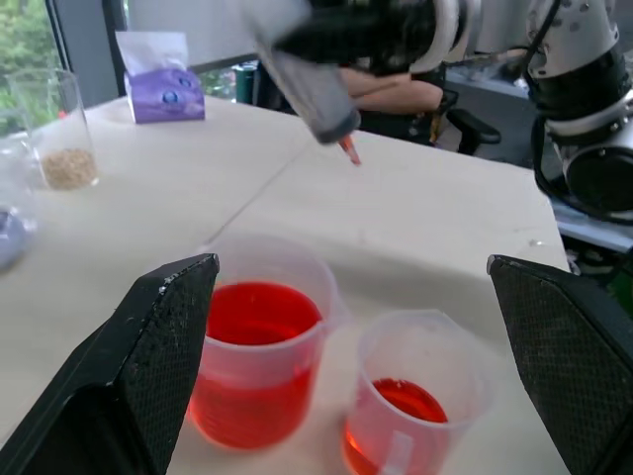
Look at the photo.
Need depth of the spot at 565,34 from the camera.
25.2 cm.
What's the distance from my viewpoint to the purple tissue pack seen at 158,87?
62.9 cm.
Which of these is closer to the viewer: the spot at 60,124 or the spot at 430,21?
The spot at 430,21.
Estimate depth: the spot at 603,17.
24.5 cm.
how far is the spot at 577,378 from the purple tissue pack seen at 158,87 in real life
69.3 cm.
Distance of the spot at 173,303 from the lens?
7.3 cm.
Estimate the distance between the camera and the spot at 577,378.
6.8 cm.
Quick one: depth of the spot at 573,343?
6.8 cm.
